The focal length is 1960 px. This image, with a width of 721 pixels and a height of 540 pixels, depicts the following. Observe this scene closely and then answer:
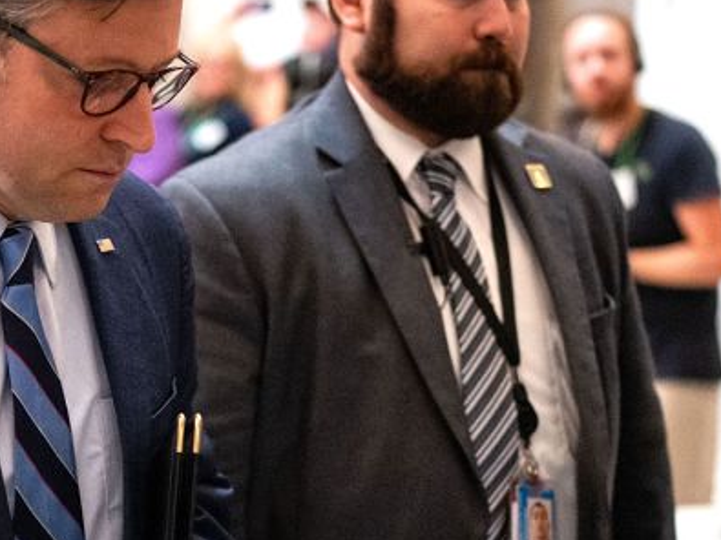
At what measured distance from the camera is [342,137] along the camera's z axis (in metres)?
2.93

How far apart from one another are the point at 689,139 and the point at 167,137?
2342 millimetres

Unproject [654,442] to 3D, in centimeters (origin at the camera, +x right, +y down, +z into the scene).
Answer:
(47, 28, 321)

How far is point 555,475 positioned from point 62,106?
1.16 meters

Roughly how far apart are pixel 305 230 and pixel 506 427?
409 mm

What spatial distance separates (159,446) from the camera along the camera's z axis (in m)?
2.17

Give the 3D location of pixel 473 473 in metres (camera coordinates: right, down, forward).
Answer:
(0.16, 0.29, 2.81)

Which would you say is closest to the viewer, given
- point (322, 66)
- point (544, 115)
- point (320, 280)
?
point (320, 280)

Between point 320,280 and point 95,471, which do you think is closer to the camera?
point 95,471

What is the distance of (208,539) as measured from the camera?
7.81 feet

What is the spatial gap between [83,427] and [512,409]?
0.90 metres

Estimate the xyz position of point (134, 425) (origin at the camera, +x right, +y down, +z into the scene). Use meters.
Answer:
(-0.25, 0.18, 2.19)

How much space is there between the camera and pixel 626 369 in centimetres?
326

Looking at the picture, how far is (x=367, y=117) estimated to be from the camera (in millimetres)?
2987

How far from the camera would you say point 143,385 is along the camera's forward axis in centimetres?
222

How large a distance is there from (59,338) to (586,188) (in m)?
1.24

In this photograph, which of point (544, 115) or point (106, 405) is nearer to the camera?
point (106, 405)

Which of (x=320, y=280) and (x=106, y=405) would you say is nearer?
(x=106, y=405)

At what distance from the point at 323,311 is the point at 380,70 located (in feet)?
1.32

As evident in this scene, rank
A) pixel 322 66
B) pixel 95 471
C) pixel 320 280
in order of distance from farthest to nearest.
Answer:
pixel 322 66 > pixel 320 280 > pixel 95 471

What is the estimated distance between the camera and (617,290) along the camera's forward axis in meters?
3.21

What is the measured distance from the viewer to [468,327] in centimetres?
290

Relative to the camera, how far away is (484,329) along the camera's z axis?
115 inches
